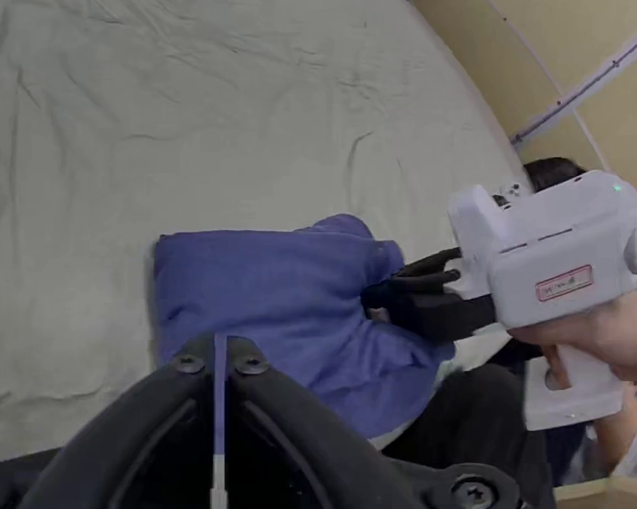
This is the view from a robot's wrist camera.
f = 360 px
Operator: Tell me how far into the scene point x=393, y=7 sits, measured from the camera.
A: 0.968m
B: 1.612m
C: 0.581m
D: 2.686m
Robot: A
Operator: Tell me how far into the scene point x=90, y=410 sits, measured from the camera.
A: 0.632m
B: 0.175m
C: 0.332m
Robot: B
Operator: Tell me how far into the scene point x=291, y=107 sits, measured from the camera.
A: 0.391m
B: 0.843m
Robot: A
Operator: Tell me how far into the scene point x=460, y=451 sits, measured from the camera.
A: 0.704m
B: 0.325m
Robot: B
